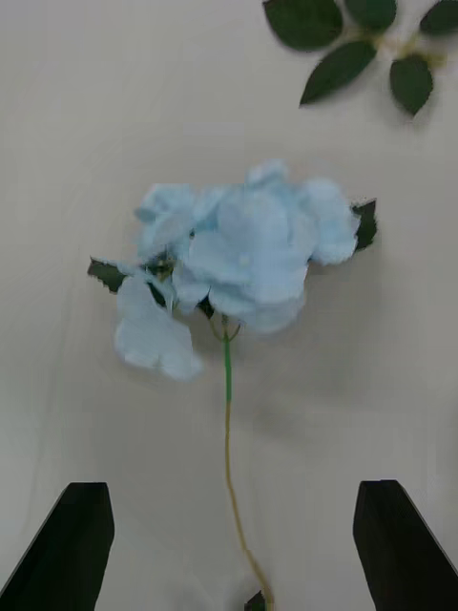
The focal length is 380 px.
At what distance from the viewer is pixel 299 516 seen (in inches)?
10.53

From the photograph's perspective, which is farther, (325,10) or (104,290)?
(104,290)

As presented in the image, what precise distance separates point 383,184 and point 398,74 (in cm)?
7.1

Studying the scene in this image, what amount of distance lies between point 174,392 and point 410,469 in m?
0.181

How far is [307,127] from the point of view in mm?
280

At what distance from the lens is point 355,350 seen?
0.259 metres

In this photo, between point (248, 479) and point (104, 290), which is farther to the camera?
point (104, 290)

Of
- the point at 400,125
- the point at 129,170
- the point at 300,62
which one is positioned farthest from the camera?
the point at 129,170

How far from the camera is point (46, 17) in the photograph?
0.397m

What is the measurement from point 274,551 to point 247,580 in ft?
0.111

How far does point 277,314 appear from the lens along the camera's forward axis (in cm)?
19.9

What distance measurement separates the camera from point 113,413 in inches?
13.22

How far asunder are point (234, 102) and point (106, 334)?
228 mm

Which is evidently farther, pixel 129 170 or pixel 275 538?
pixel 129 170

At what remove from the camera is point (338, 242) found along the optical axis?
0.677 ft

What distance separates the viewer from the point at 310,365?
0.270 metres

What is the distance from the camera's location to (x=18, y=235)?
1.299 feet

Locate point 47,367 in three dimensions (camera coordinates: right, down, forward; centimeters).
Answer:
(-17.5, 6.0, 37.0)

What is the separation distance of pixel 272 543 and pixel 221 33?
16.09 inches

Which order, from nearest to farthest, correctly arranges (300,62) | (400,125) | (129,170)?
1. (400,125)
2. (300,62)
3. (129,170)

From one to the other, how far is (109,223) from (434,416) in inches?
11.98

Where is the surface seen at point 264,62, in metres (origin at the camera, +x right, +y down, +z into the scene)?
(0.032, -0.195, 0.296)

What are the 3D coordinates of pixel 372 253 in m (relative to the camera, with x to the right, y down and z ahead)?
(0.102, -0.037, 0.258)
